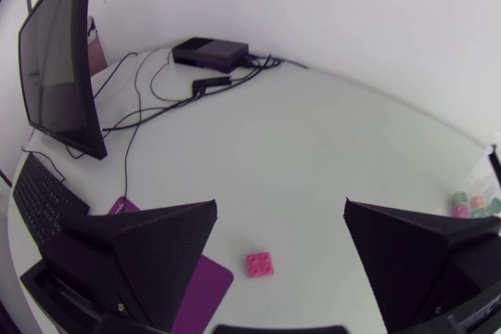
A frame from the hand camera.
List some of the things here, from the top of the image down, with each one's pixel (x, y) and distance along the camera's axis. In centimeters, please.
pink toy block: [259, 264], 24.3 cm
purple mouse pad: [210, 282], 23.5 cm

